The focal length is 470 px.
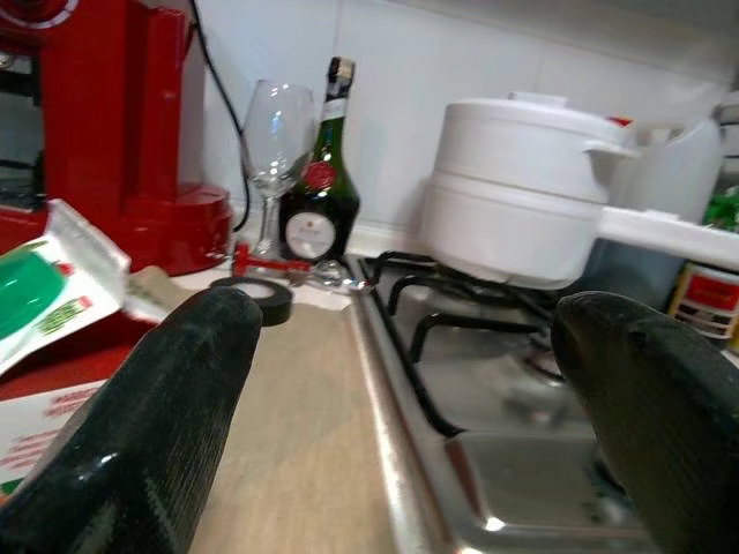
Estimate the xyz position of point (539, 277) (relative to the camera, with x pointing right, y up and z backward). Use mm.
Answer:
(169, -7, -458)

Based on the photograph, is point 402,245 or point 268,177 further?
point 402,245

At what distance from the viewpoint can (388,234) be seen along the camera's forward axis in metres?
0.663

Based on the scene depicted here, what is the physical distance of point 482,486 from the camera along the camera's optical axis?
8.18 inches

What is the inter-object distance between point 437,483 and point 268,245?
377 millimetres

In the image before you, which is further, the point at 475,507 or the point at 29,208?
the point at 29,208

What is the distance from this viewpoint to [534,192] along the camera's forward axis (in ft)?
1.429

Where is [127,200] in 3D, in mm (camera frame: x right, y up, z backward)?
(-221, 64, -422)

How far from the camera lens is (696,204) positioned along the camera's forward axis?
0.528m

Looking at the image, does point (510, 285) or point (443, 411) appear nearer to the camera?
point (443, 411)

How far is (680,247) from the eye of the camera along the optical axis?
0.449 m

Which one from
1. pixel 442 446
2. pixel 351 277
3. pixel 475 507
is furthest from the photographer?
pixel 351 277

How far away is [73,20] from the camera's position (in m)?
0.373

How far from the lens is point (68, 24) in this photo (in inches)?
14.72

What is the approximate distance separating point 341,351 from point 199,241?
0.688 feet

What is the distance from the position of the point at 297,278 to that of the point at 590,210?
0.303m

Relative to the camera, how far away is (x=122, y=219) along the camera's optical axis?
420 mm

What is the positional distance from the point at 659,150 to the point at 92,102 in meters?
0.580

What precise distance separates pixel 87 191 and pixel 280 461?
0.324 metres

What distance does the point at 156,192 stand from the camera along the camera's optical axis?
44.7cm

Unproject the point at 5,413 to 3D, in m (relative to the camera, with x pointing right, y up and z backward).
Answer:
(-0.098, -0.039, -0.124)

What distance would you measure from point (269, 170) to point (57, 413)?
41.2 cm

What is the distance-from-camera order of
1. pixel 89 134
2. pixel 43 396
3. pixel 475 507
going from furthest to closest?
1. pixel 89 134
2. pixel 475 507
3. pixel 43 396
